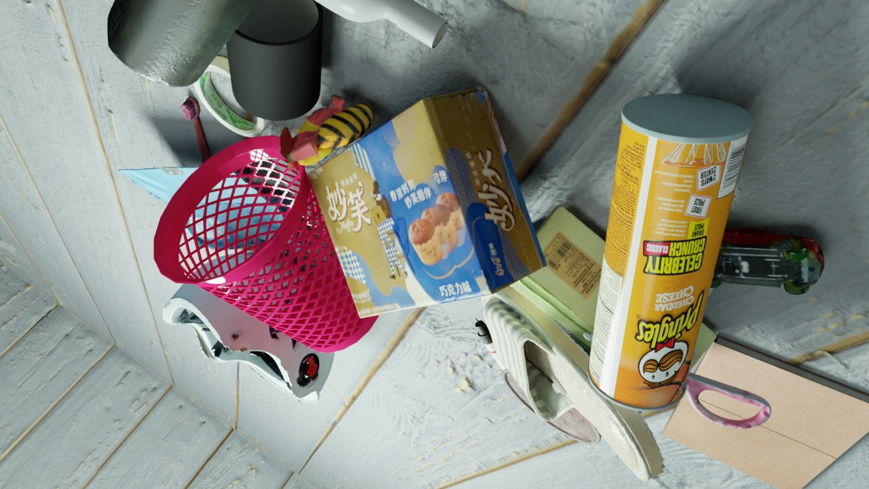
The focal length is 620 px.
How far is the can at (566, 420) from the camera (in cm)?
71.3
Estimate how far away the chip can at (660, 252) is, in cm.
43.2
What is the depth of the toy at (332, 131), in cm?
57.9
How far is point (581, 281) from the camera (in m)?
0.520
